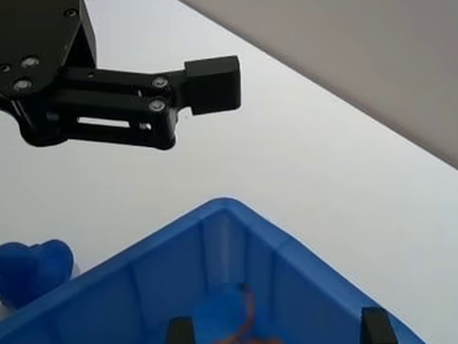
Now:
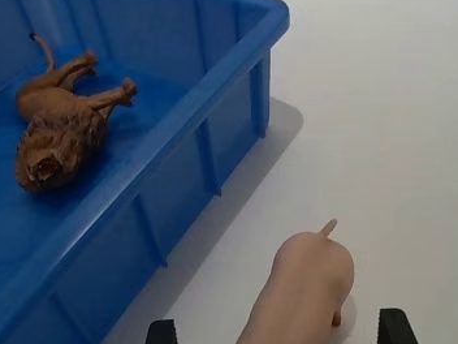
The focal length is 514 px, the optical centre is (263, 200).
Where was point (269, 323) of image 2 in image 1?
out of view
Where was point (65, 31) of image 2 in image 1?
[235, 282]
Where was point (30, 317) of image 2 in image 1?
out of view
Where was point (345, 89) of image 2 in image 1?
out of view
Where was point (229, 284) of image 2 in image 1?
out of view
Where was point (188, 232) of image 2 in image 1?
out of view
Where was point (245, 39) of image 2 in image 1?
out of view
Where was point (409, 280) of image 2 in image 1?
out of view
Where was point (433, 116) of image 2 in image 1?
out of view
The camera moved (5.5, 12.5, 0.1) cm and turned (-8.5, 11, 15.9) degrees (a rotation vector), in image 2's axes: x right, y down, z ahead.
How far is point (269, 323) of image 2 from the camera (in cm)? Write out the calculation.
Match in image 1: out of view, so can't triangulate
Depth by eye ~ 16.7 cm
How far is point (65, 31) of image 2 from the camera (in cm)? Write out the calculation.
Match in image 1: (235, 282)
Lens distortion: small
Corrected for the turn = (235, 282) rotated by (8.5, -11, -15.9) degrees = (150, 225)
Shift in y = 225 - 31 = 194 px
Pixels from centre = 225 - 200 = 25 px
Depth = (focal length * move down - pixels from centre * move ahead) / shift = (514 * 12.5 - 25 * 0.1) / 194 = (6425 - 2.5) / 194 = 6422.5 / 194 = 33.1 cm
